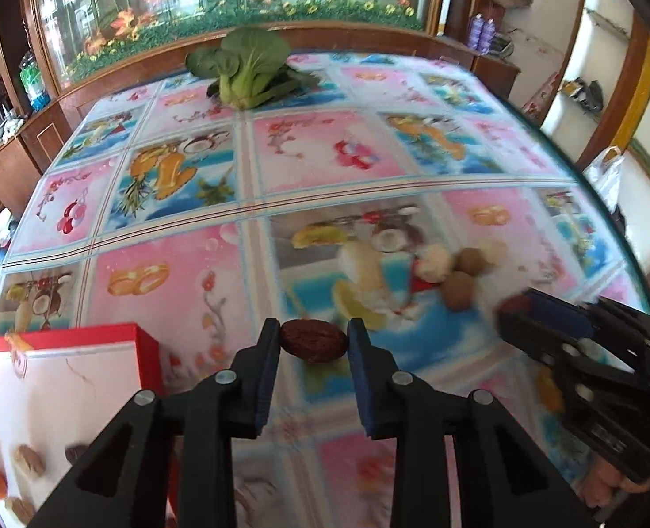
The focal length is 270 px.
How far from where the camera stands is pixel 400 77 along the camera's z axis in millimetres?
359

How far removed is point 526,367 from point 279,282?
0.583 ft

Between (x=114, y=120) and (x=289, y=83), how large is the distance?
276 mm

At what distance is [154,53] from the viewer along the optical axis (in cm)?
64.6

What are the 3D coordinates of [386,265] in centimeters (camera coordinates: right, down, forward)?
(4.0, 0.1, 17.3)

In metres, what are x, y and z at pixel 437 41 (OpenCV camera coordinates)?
(0.568, -1.077, 0.911)

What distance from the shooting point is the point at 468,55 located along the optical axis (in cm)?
90.5

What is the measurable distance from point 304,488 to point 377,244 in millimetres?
155

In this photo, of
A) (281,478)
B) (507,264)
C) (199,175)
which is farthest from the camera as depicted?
(199,175)

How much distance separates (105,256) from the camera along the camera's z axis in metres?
0.161

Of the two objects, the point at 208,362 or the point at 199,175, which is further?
the point at 199,175

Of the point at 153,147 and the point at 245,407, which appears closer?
the point at 245,407

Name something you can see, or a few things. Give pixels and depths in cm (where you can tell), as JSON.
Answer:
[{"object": "bok choy", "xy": [249, 72], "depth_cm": 23.7}, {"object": "dark red date", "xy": [314, 340], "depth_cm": 10.7}, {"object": "red-rimmed white tray", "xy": [50, 392]}]

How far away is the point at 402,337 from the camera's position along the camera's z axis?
0.148 metres

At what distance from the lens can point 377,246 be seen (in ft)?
0.591

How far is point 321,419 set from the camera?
0.401ft

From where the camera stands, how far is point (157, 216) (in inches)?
7.19
